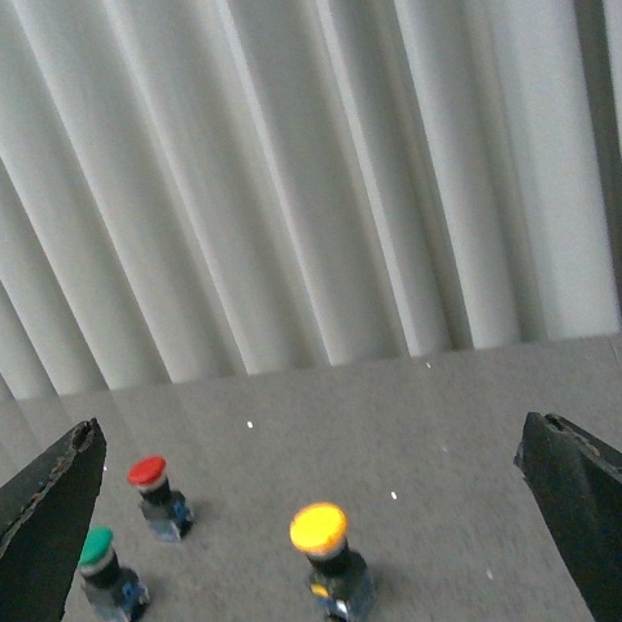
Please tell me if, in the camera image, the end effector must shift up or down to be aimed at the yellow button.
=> down
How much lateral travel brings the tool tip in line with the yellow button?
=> right by 1.3 inches
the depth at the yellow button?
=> 13.0 inches
